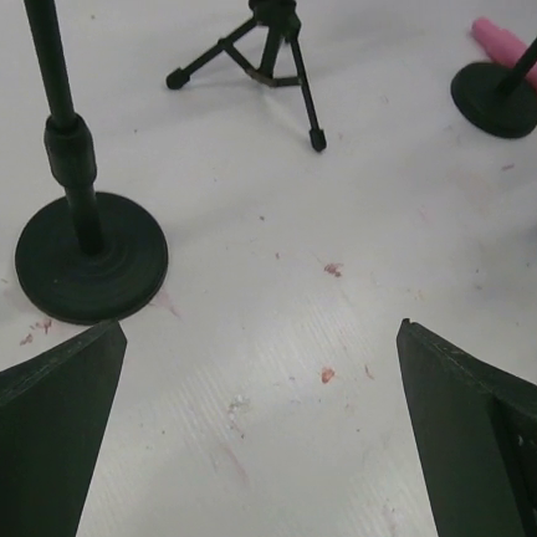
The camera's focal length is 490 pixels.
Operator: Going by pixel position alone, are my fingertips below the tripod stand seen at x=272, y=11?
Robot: Yes.
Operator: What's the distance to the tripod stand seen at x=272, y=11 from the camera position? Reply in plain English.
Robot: The tripod stand seen at x=272, y=11 sits about 40.9 cm away.
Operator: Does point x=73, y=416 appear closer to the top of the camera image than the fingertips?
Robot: No.
